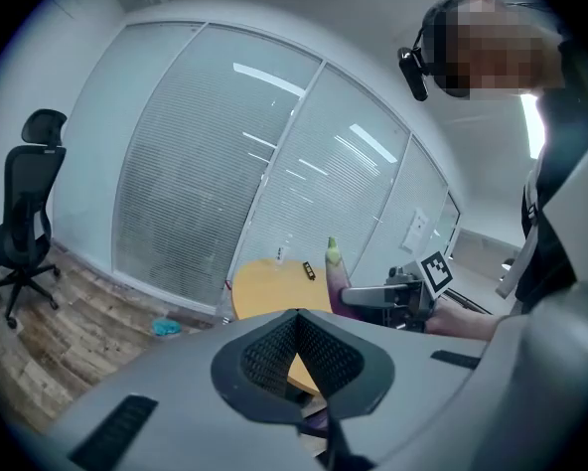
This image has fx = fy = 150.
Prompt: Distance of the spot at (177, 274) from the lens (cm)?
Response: 103.3 cm

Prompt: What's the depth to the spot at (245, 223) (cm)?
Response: 105.5 cm

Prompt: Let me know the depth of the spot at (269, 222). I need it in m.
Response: 1.102 m

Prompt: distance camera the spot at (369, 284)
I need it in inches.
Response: 60.6 in

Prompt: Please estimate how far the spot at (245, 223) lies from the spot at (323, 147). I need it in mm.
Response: 812 mm

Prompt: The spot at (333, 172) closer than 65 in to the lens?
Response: yes

